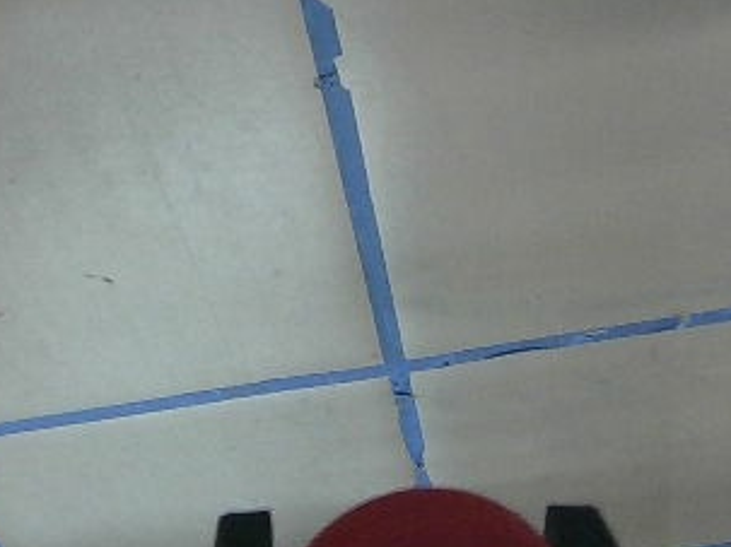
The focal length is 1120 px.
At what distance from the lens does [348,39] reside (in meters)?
0.381

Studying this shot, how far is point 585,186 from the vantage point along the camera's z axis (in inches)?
17.76

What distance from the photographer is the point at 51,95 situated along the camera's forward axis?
39.0 centimetres

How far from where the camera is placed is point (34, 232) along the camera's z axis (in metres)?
0.445

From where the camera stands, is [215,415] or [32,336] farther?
[215,415]

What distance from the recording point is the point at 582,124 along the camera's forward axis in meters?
0.423

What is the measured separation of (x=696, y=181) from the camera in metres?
0.454

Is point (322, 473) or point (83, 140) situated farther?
point (322, 473)

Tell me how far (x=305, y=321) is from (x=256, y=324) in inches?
0.85

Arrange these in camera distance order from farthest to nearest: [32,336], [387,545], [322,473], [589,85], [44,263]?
[322,473] > [32,336] > [44,263] > [589,85] > [387,545]

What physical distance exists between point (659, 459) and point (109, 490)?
29.8cm

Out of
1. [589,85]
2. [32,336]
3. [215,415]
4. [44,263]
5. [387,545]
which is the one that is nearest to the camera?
[387,545]

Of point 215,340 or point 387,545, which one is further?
point 215,340

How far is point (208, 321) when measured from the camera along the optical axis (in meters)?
0.500

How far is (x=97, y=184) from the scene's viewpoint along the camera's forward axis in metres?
0.427

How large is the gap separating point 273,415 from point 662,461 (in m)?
0.220

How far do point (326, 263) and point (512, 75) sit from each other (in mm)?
122

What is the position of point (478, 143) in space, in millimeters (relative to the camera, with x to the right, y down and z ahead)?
(43, -50, 426)

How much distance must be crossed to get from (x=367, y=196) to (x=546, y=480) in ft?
0.856

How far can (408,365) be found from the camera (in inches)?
21.14

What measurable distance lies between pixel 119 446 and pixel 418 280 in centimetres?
19.2

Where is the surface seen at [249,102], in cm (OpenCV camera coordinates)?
(-4.2, -6.2, 40.0)

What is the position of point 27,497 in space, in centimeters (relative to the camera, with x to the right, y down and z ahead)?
(-18.2, 12.0, 60.8)
